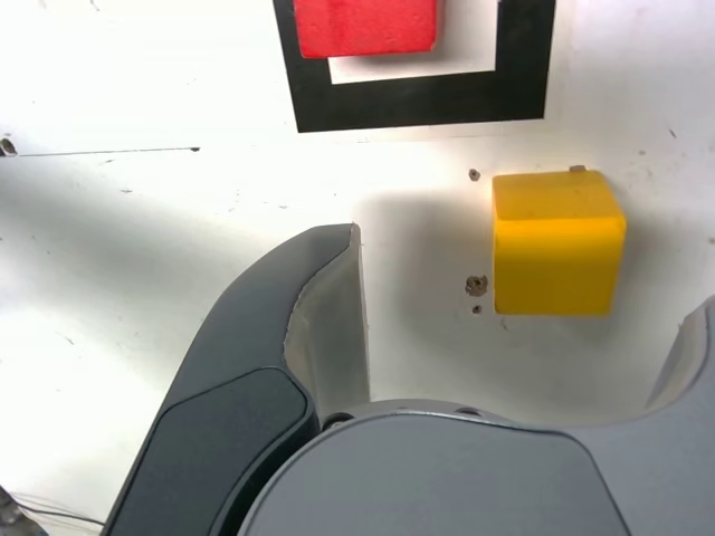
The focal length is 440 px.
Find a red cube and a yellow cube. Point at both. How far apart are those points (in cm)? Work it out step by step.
Red cube: at (363, 24), depth ≈ 12.0 cm
Yellow cube: at (558, 241), depth ≈ 14.3 cm
Offset across the image ≈ 8.7 cm
Depth offset = 14.3 - 12.0 = 2.3 cm
Straight-line distance = √(offset across the image² + depth offset²) = √(8.7² + 2.3²) = 9.0 cm
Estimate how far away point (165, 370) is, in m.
0.308
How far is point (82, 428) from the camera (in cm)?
39.2
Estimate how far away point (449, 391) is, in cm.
25.3
